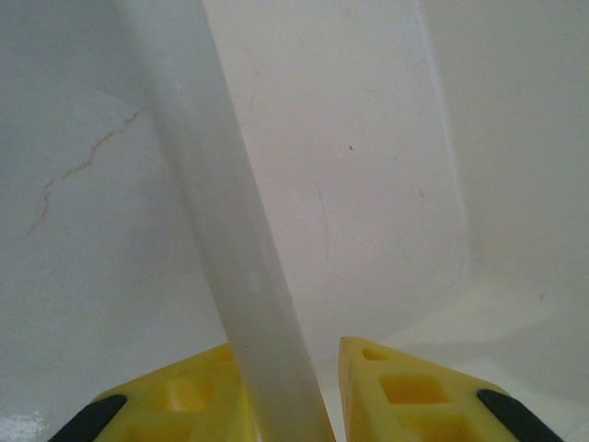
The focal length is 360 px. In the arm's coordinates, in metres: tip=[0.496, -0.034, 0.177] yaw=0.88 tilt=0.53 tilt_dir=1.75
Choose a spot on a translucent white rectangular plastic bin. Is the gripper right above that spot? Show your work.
Translucent white rectangular plastic bin: pixel (416, 135)
Going straight down, the gripper lands at: (217, 263)
Offset right in the image: about 0.148 m
Offset up in the image: about 0.089 m
Image right, in the arm's axes = (cos(yaw), sin(yaw)) = (cos(0.88), sin(0.88)) = (0.637, 0.771)
Image up, in the arm's axes = (-sin(yaw), cos(yaw)) = (-0.771, 0.637)
Move = offset right * image right + offset up * image up = 0.148 * (0.637, 0.771) + 0.089 * (-0.771, 0.637) = (0.026, 0.171) m
Target = tip + move = (0.496, -0.034) + (0.026, 0.171) = (0.522, 0.137) m
Distance to move = sqrt(0.026^2 + 0.171^2) = 0.173 m
Lined up (within 0.02 m)? 0.173 >= 0.02, so no
